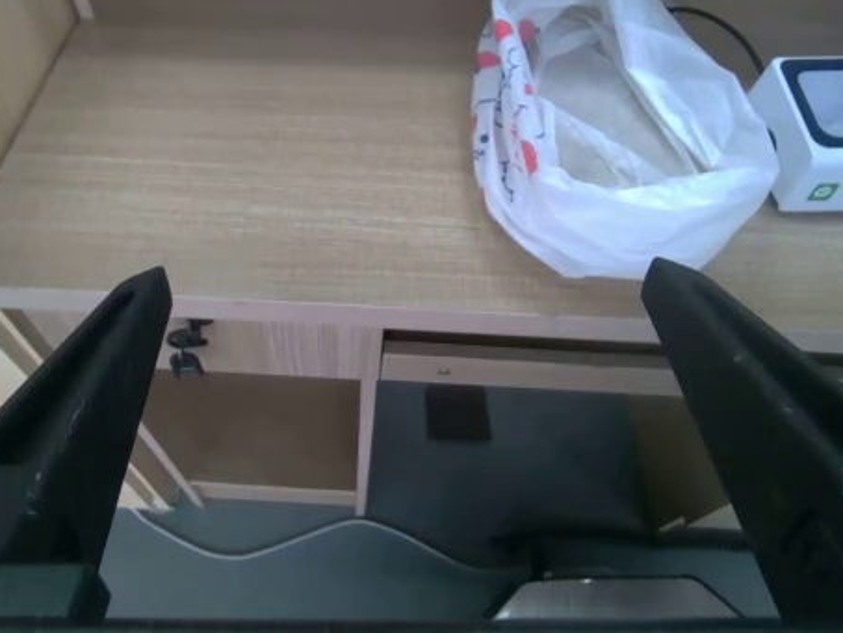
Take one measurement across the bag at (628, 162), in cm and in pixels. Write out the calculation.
Physical size: about 24.3 cm
Opposite edges: (491, 12), (714, 256)
Size in the image = sqrt((714 - 491)^2 + (256 - 12)^2) = 331 px
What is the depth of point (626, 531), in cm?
99.2
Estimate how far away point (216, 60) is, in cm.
54.8
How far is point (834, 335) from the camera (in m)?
0.412
